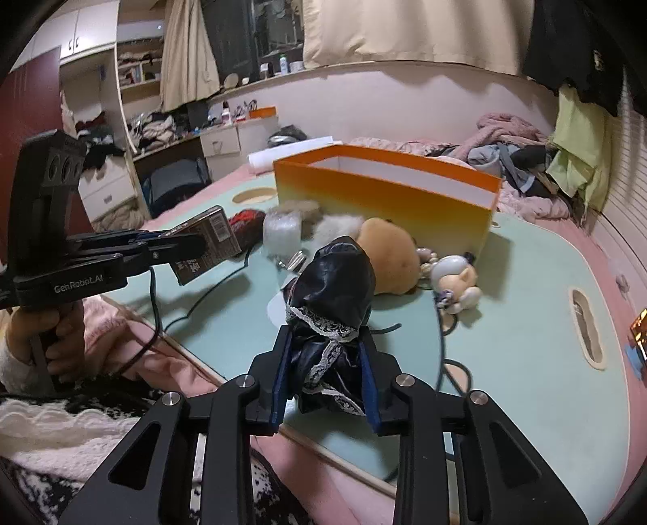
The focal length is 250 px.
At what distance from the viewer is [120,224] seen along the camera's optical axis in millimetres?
1349

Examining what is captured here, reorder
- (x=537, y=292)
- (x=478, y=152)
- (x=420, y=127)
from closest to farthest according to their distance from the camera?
1. (x=537, y=292)
2. (x=478, y=152)
3. (x=420, y=127)

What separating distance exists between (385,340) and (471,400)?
100 millimetres

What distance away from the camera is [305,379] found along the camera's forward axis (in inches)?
3.87

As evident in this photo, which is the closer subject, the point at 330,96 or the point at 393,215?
the point at 393,215

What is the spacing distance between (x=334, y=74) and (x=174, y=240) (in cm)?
139.2

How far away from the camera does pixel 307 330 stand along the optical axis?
0.11m

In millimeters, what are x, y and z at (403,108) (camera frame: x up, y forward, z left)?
(866, 1051, -421)

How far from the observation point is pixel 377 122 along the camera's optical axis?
115.1 centimetres

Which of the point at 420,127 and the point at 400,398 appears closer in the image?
the point at 400,398

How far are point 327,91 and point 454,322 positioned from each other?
56.20 inches

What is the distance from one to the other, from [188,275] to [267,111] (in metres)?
1.45

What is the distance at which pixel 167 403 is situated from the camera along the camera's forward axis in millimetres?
62

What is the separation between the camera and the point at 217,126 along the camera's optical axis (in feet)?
4.09

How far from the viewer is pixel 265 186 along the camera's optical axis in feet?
1.35

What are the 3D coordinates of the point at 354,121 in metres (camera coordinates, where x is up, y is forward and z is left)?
(0.836, 1.189, -0.173)

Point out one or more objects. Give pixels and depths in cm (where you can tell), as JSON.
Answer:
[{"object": "black lace pouch", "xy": [332, 291]}, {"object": "doll keychain", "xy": [457, 283], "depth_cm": 17.4}]

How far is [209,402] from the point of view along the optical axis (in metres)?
0.07
